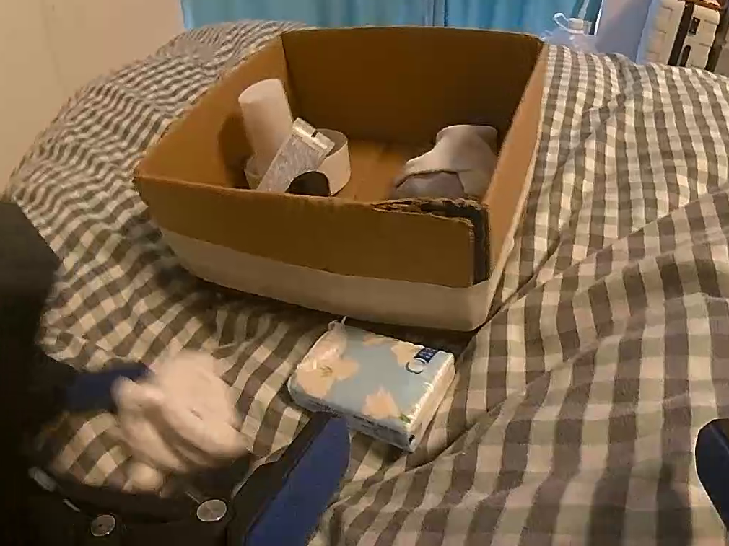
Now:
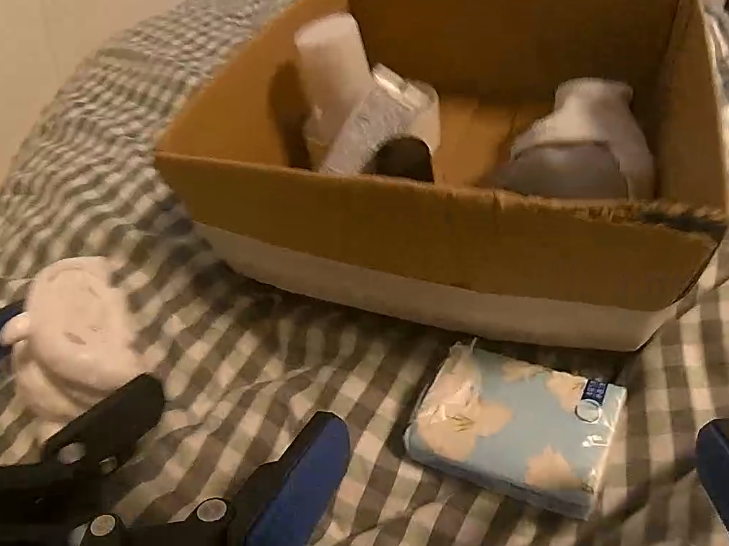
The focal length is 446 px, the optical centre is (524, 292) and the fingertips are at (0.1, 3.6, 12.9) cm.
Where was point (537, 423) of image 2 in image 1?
[376, 372]
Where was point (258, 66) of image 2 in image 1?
[212, 116]
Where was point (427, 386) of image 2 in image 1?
[309, 350]
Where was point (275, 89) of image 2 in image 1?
[224, 135]
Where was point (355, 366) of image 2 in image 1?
[265, 339]
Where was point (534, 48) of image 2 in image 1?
[426, 101]
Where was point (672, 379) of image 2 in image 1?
[494, 350]
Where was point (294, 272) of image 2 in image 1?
[228, 269]
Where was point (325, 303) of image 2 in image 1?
[250, 295]
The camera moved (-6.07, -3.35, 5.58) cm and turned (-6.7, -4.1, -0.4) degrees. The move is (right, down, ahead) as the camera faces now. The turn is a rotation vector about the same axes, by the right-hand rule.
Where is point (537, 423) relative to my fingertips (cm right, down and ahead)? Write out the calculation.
Match in image 1: (376, 372)
Lens distortion: too large to triangulate
Depth by eye ≈ 15.8 cm
Right of the camera ≈ 0.5 cm
Down from the camera ≈ 4.8 cm
From the fingertips = (right, down, depth) − fingertips = (0.5, 4.8, 15.8) − (0.1, 3.6, 12.9) = (0.4, 1.2, 2.9) cm
Would the fingertips close on that exact spot? no
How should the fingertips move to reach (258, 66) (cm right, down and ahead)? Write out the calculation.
Match in image 1: (212, 116)
Lens distortion: too large to triangulate
Depth by eye ≈ 17.9 cm
Right of the camera ≈ -13.8 cm
Down from the camera ≈ -11.7 cm
From the fingertips = (right, down, depth) − fingertips = (-13.8, -11.7, 17.9) − (0.1, 3.6, 12.9) = (-13.9, -15.3, 5.0) cm
Would the fingertips close on that exact spot? no
